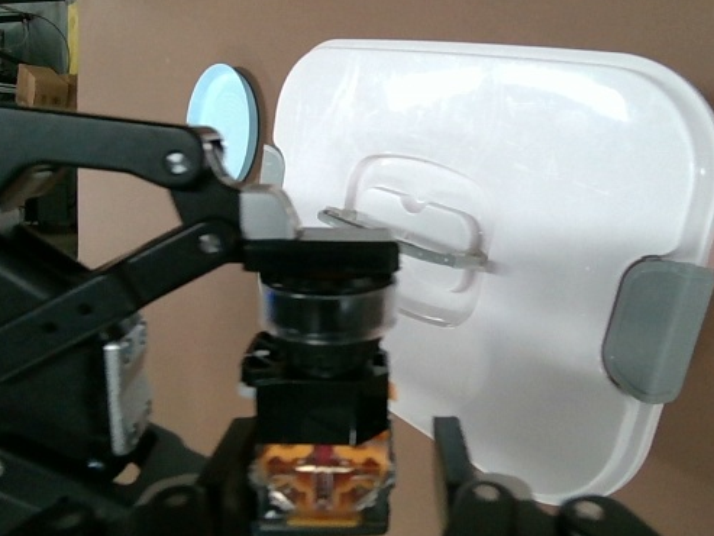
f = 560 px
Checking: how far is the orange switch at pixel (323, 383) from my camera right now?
13 centimetres
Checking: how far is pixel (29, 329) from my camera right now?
14 centimetres
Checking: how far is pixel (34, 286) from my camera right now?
14 centimetres
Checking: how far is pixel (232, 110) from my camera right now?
78 centimetres
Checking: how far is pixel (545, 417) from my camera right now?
29 centimetres
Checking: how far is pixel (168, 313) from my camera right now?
97 centimetres
